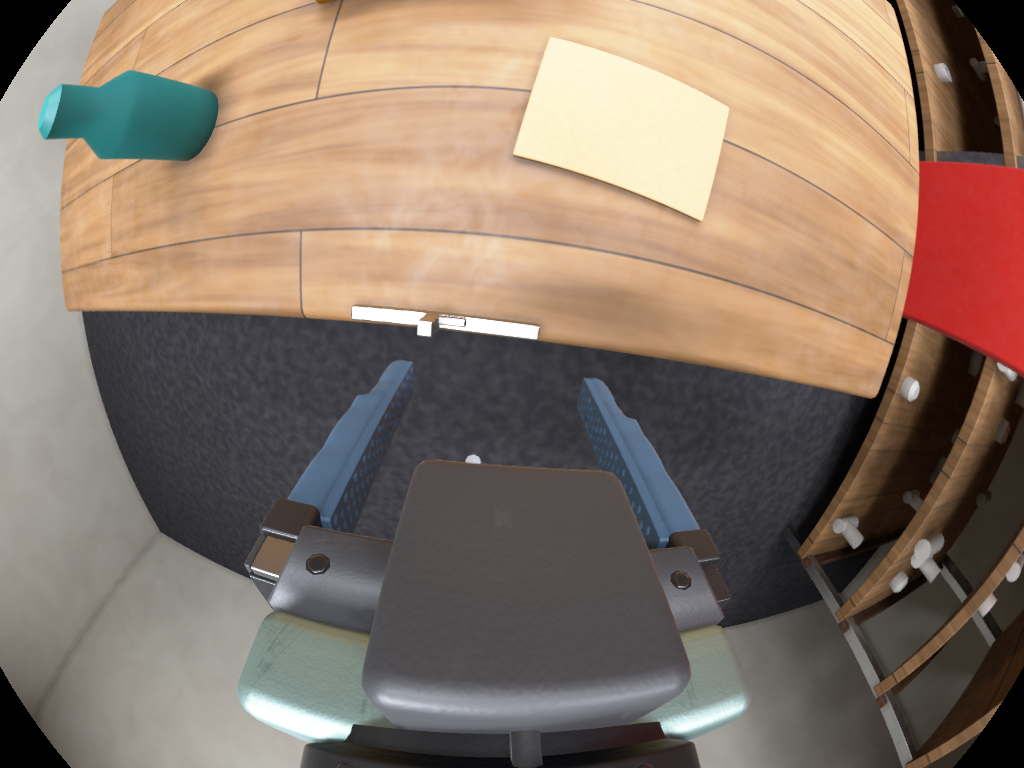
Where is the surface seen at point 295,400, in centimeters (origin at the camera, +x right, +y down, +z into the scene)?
(-84.8, 6.5, 120.2)

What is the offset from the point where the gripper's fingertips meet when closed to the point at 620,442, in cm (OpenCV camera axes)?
(4.5, 2.0, -5.0)

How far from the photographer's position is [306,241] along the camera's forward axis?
28.8 cm

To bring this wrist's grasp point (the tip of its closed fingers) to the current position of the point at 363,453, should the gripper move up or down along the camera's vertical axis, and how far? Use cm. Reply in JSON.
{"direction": "down", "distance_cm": 2.0}

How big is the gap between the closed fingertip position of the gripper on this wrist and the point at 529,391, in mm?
993

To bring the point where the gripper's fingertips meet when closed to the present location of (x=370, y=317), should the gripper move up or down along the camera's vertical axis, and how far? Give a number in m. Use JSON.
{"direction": "up", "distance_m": 0.063}

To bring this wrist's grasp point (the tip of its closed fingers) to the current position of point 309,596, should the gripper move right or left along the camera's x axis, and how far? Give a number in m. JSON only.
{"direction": "left", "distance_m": 0.026}

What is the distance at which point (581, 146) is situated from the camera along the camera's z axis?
0.808 feet

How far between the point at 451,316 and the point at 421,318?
1.23 inches

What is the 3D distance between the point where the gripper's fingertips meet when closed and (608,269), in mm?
189

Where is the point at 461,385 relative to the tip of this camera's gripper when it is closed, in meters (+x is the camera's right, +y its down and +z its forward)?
(-0.160, 0.004, 0.988)

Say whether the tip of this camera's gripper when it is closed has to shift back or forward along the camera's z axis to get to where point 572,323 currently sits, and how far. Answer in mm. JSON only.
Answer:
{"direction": "forward", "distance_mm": 149}

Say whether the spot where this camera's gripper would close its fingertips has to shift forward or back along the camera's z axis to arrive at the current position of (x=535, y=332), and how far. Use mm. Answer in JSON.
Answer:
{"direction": "forward", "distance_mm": 143}

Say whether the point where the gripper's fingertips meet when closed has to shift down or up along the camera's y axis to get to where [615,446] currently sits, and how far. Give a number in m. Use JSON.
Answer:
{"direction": "down", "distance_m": 0.021}

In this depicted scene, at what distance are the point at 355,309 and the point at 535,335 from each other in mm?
171

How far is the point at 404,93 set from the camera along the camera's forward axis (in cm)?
23.2

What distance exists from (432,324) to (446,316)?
27 millimetres

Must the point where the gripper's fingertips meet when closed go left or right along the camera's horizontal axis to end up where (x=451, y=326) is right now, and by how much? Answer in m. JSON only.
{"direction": "left", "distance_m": 0.047}

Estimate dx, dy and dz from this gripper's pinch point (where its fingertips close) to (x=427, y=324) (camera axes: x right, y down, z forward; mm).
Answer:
(-62, -49, 112)

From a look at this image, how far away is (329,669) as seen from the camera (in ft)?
0.109
